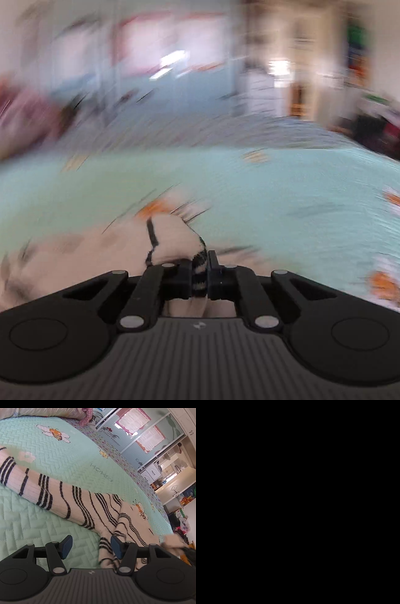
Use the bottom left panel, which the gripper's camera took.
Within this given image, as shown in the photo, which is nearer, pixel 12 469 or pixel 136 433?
pixel 12 469

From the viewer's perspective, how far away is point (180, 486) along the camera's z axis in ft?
7.853

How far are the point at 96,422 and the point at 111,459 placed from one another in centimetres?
171.8

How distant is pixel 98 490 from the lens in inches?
14.76

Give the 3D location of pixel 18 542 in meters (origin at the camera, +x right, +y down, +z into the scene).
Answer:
(-0.114, 0.051, 0.125)

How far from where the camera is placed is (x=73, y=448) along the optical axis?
0.437m

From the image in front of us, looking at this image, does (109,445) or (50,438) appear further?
(109,445)

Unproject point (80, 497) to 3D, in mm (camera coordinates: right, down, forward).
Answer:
(-42, -22, 273)

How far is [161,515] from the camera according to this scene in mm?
1026

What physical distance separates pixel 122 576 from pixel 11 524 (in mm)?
163

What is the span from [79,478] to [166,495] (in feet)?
10.119

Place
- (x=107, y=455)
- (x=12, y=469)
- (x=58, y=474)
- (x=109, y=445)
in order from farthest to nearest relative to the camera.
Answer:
(x=109, y=445) → (x=107, y=455) → (x=58, y=474) → (x=12, y=469)

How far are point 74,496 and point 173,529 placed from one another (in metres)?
2.062

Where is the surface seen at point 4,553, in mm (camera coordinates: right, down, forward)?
(-124, 62, 100)

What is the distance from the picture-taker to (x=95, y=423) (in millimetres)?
1369

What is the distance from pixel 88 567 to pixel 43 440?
0.407 m

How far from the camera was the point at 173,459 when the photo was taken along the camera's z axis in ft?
8.892

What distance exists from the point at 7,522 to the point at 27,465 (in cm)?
15.0

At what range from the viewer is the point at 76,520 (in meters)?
0.223

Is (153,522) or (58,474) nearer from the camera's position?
(58,474)

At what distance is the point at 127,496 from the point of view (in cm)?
54.0

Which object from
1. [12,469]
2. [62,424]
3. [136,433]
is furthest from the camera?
[136,433]

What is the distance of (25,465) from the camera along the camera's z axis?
0.685 ft
